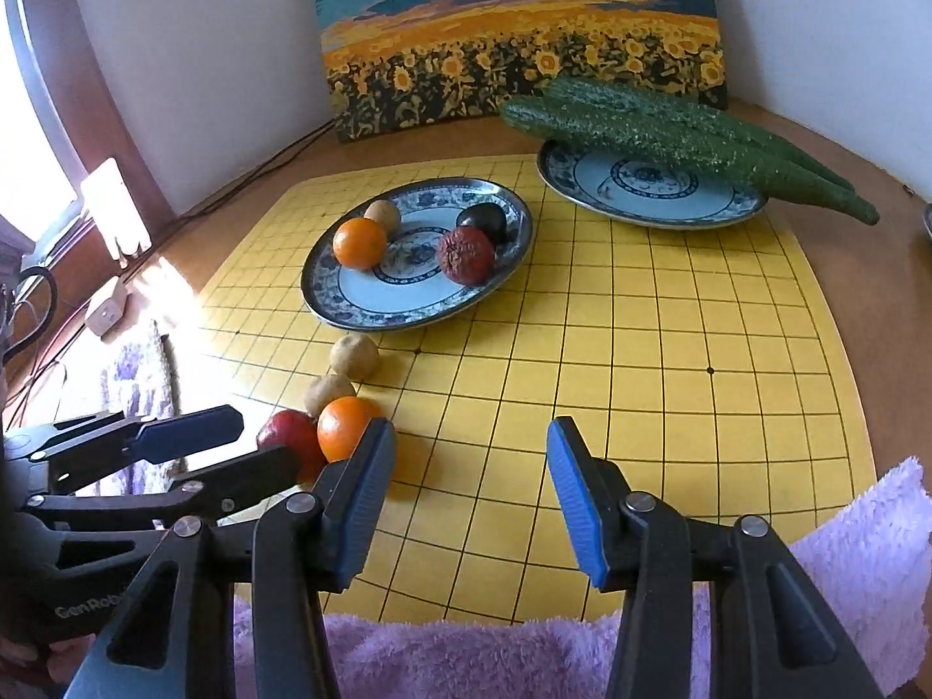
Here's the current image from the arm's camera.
Looking at the picture, what's the actual width of the wrinkled red fruit at pixel (464, 252) in inches?
=> 1.1
So how far away from us is the yellow grid board in this picture in inches?
=> 6.5
How far apart, point to point, are the wrinkled red fruit at pixel (464, 252) and the blue patterned plate at pixel (406, 291) in inches?
=> 1.8
I'd like the distance from the camera to the wrinkled red fruit at pixel (464, 252). Give it in inches.
=> 7.8
